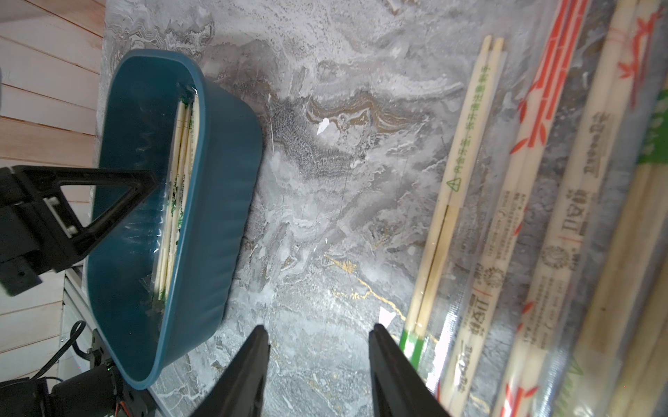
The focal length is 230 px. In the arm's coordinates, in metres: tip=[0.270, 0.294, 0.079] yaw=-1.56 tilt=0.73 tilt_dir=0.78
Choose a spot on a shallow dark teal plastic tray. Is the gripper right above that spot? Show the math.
Shallow dark teal plastic tray: pixel (147, 343)
Spot straight below the gripper: (377, 292)
Offset right in the picture ≈ -0.206 m
Offset up in the picture ≈ -0.068 m
Picture right, in the arm's axes = (cos(yaw), sin(yaw)) = (cos(-1.56), sin(-1.56)) = (0.011, -1.000)
Picture up, in the arm's axes = (-sin(yaw), cos(yaw)) = (1.000, 0.011)
Move = offset right * picture right + offset up * picture up = -0.206 * (0.011, -1.000) + (-0.068) * (1.000, 0.011) = (-0.070, 0.205) m
Target = tip + move = (0.270, 0.294) + (-0.070, 0.205) = (0.200, 0.499) m
Distance to move = sqrt((-0.070)^2 + 0.205^2) = 0.217 m
Lined up (within 0.02 m)? 0.217 >= 0.02, so no
